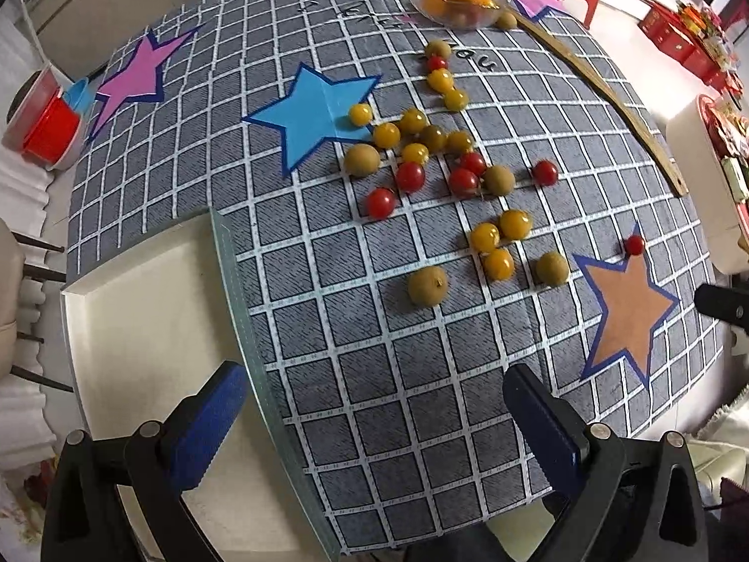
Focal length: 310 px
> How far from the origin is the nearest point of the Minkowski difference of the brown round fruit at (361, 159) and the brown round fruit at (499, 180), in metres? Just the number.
0.08
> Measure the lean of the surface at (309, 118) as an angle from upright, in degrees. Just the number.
90
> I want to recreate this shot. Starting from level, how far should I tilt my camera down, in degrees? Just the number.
82
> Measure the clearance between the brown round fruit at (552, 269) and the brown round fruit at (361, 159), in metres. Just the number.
0.14
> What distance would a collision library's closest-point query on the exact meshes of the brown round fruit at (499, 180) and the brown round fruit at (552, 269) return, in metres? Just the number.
0.05
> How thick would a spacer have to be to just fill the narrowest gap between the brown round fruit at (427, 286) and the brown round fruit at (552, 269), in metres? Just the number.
0.07
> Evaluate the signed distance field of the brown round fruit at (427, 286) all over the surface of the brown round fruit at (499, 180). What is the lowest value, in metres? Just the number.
0.07
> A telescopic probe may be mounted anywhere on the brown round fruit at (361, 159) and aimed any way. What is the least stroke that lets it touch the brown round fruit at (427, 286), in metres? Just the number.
0.08
